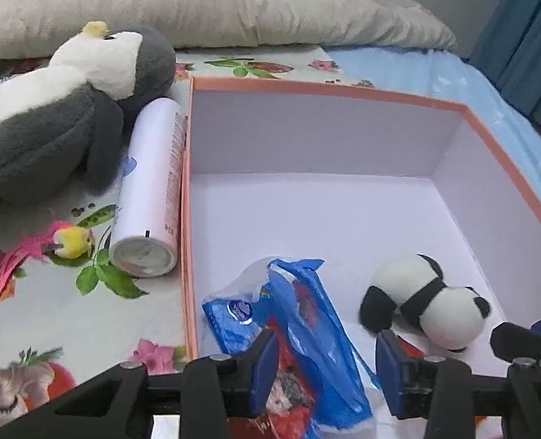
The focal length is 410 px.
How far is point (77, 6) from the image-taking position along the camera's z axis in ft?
1.656

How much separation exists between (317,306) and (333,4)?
2.084 ft

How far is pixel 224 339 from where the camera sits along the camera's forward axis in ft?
0.974

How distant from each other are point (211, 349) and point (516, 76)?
90.11 inches

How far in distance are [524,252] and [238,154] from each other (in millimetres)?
309

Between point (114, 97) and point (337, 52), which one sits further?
point (337, 52)

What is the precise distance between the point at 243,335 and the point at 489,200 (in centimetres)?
29.0

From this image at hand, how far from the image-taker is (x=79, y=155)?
36.3cm

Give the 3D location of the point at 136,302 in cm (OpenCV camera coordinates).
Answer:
(-11.6, 6.9, 33.4)

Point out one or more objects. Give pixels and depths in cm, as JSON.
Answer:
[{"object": "white spray can", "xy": [152, 186], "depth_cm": 35.0}, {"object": "large penguin plush", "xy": [51, 115], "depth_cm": 32.2}, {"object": "small bird toy", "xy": [73, 241], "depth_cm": 33.8}, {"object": "small panda plush", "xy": [428, 304], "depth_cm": 31.2}, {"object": "red packet", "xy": [289, 407], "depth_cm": 26.9}, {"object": "open orange-rimmed box", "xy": [324, 91], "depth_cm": 39.2}]

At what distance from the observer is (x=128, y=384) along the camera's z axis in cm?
8.7

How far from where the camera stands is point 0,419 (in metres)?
0.240

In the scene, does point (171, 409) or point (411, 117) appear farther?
point (411, 117)

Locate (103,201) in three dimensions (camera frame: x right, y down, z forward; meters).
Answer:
(-0.173, -0.020, 0.399)

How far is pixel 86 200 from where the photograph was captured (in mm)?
395

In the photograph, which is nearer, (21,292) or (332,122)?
(21,292)

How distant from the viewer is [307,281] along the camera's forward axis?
28.6cm

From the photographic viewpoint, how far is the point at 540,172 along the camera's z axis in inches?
22.26
